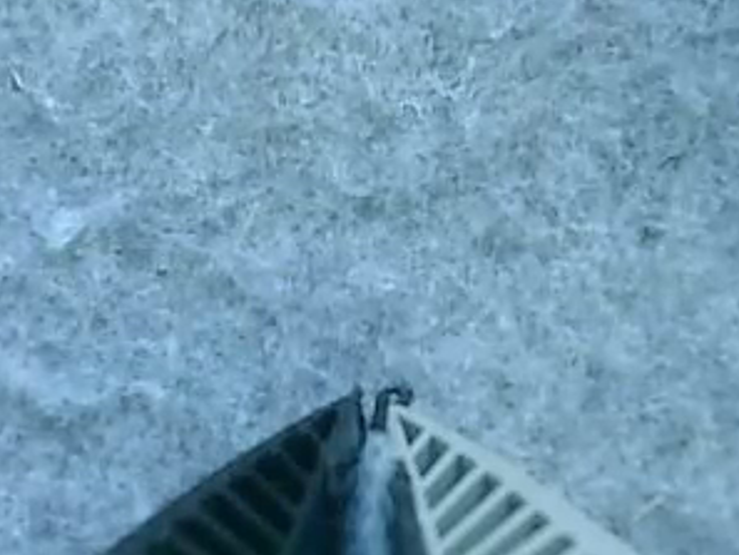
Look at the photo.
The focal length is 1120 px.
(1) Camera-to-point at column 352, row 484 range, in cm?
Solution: 12.9
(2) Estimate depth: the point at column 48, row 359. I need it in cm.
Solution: 15.2
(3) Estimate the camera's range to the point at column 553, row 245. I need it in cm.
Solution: 14.0
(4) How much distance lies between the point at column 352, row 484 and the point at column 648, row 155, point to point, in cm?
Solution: 5.4
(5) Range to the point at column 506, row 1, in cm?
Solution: 14.3
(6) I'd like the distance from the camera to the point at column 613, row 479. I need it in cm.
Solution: 13.6
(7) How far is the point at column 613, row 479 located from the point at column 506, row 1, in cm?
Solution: 6.2
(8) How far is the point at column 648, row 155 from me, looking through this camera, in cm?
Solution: 13.8
